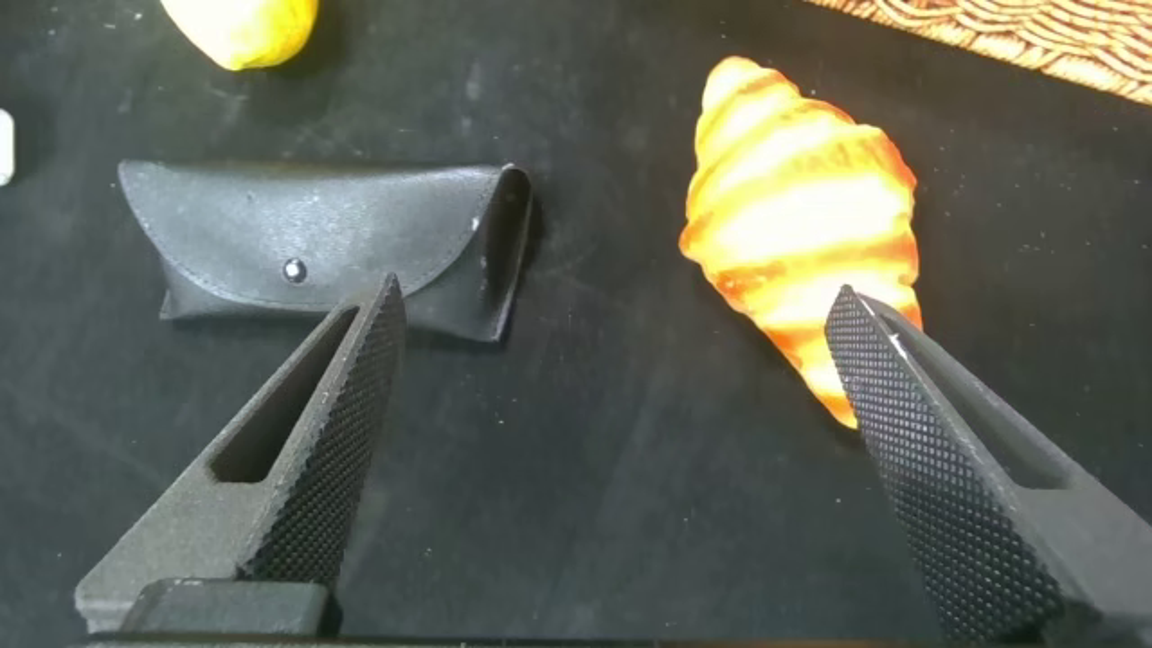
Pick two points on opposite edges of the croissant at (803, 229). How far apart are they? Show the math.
Actual size ≈ 7.8 cm
Opposite edges: (728, 300), (894, 145)
Size in pixels = √((894 - 728)² + (300 - 145)²) = 227 px
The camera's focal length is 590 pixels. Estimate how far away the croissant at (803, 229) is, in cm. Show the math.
Distance from the camera = focal length × actual size / size in pixels = 590 × 7.8 / 227 = 20.3 cm
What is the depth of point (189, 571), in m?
0.066
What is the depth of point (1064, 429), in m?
0.216
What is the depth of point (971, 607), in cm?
7.5
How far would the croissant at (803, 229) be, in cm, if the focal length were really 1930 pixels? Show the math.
Distance from the camera = focal length × actual size / size in pixels = 1930 × 7.8 / 227 = 66.3 cm
